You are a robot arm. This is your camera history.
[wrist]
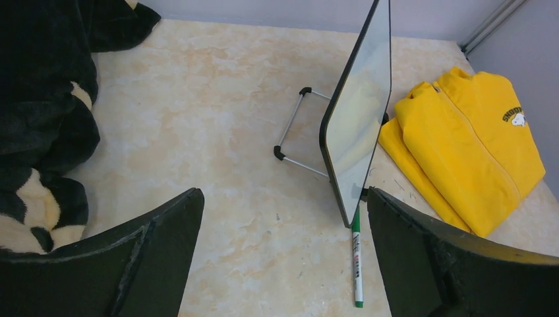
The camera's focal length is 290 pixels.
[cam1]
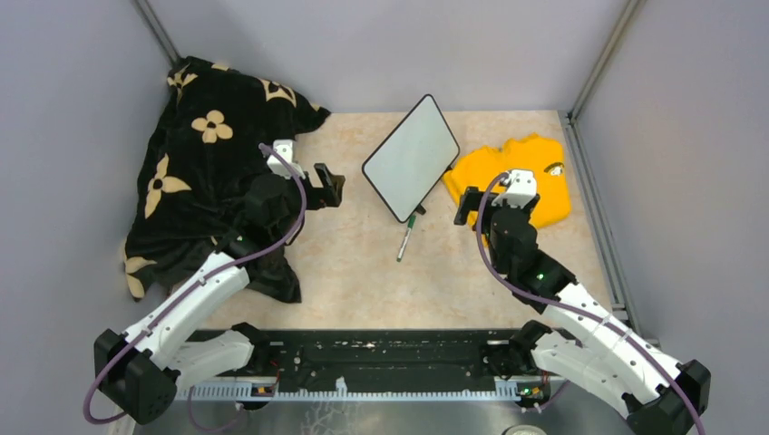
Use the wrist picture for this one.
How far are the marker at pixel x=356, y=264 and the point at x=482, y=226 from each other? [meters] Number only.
0.226
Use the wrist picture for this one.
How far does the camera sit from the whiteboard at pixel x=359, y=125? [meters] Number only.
0.363
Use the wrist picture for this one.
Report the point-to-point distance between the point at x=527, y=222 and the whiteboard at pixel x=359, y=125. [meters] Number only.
0.431
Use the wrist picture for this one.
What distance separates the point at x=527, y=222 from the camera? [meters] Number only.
0.531
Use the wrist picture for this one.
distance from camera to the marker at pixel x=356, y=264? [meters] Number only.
0.399
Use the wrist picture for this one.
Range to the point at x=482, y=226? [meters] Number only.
0.452
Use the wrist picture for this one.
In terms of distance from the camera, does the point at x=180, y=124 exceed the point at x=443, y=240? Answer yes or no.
yes
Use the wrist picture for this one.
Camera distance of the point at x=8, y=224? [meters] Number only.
0.227
